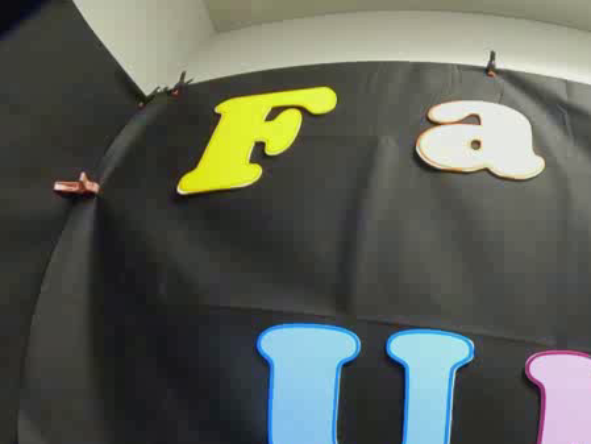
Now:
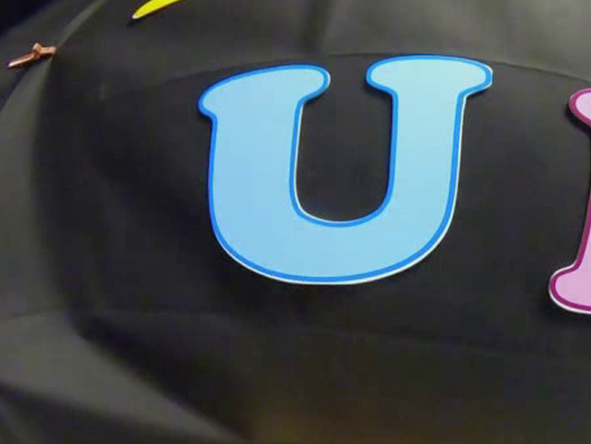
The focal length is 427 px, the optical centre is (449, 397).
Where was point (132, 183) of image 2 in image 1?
[194, 396]
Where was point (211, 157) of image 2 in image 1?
[269, 398]
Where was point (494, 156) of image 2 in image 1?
[472, 415]
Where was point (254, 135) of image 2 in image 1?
[305, 388]
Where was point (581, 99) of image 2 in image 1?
[533, 363]
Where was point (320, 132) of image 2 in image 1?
[352, 388]
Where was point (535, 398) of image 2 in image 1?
out of view
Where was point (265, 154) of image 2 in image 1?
[312, 403]
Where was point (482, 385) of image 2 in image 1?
out of view
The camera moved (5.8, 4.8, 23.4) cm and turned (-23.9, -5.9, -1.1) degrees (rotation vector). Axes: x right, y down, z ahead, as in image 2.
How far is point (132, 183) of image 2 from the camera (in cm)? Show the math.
In image 1: (194, 396)
Lens distortion: too large to triangulate
Depth by eye ≈ 36.2 cm
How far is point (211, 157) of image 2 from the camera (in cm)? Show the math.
In image 1: (269, 398)
Lens distortion: too large to triangulate
Depth by eye ≈ 35.4 cm
